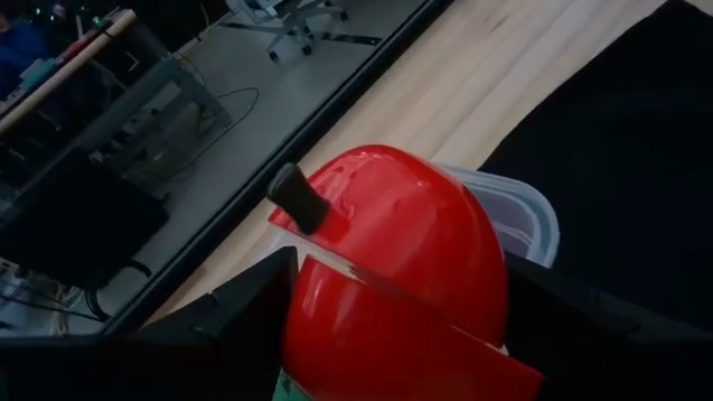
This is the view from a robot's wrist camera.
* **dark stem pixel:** (x=298, y=201)
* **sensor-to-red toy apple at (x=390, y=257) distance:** 72 millimeters
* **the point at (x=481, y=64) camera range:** 328 millimeters
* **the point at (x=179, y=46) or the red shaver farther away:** No red shaver in view
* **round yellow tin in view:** No
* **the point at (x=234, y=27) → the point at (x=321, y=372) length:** 4604 millimeters
